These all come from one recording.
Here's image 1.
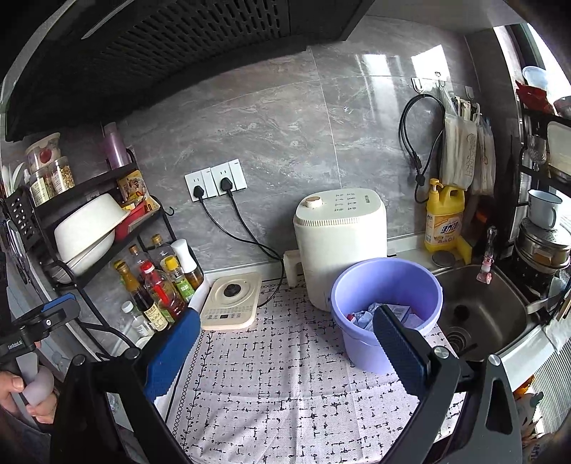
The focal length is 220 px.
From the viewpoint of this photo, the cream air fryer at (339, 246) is 0.422 m away.
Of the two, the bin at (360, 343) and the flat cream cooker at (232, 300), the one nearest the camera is the bin.
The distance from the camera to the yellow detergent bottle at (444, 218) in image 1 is 0.537 m.
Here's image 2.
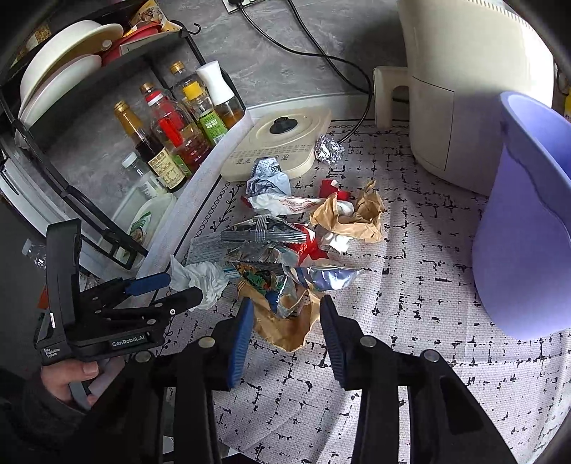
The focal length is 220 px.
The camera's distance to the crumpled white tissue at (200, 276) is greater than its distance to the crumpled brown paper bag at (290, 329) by 0.065 m.
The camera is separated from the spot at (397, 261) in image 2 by 0.206 m.
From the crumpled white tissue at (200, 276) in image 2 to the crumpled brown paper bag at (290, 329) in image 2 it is 0.127 m.
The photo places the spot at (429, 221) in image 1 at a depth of 0.573 m.
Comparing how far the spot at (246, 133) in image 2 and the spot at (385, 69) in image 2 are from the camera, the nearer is the spot at (385, 69) in image 2.
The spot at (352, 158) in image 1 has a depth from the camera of 0.555 m.
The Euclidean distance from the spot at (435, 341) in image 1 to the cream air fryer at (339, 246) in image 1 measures 0.311 m.
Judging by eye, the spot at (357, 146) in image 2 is 0.328 m from the camera.
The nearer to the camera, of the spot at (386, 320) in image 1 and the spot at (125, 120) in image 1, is the spot at (386, 320) in image 1.
